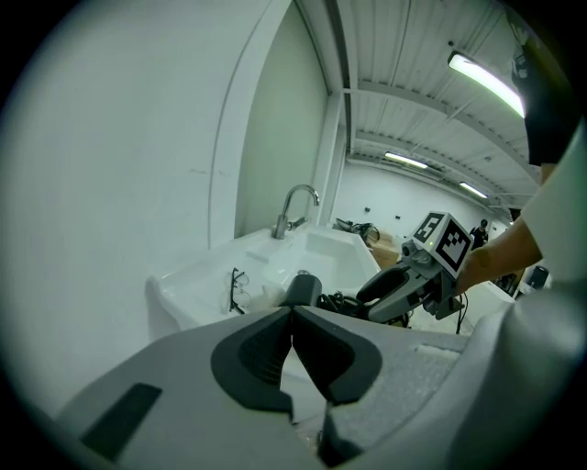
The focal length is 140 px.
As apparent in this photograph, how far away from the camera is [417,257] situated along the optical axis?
0.174 meters

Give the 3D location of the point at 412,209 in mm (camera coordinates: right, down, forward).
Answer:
(4077, -913, 3854)

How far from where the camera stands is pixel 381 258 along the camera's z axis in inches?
88.57

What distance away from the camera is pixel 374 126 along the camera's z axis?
7.968 ft

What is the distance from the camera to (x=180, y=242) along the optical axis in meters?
0.258

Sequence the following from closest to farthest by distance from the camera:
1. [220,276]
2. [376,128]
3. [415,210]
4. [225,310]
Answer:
[225,310], [220,276], [376,128], [415,210]

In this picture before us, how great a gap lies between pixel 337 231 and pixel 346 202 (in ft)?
13.658

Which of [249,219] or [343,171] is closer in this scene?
[249,219]

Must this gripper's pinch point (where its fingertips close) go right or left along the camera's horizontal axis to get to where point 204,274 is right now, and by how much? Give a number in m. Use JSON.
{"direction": "left", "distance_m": 0.219}

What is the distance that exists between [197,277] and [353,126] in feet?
12.109

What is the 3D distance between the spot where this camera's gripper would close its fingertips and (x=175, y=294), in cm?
27.7

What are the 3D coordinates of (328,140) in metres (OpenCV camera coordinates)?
(0.499, -1.336, 1.686)

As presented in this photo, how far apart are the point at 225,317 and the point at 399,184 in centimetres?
557.7

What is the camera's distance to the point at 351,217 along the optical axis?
4.747 metres

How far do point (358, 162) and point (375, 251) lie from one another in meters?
3.425

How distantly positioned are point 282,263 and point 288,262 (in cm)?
8.6

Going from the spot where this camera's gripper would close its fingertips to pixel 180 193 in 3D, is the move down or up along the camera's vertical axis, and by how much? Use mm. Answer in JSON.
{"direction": "up", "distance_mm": 142}

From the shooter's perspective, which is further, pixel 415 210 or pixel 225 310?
pixel 415 210

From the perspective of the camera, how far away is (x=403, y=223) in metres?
4.069

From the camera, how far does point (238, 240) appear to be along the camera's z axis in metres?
0.442

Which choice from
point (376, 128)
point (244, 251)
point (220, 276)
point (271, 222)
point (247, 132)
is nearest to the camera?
point (220, 276)

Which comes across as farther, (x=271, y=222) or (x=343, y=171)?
(x=343, y=171)

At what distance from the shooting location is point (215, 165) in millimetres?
288

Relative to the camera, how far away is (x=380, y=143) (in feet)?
9.141

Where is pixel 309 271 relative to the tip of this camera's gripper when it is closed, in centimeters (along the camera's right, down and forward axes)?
(7.7, 12.7, 59.0)

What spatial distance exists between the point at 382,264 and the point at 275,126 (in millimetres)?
2620

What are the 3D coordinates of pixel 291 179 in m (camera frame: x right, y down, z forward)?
(-0.016, -0.488, 1.137)
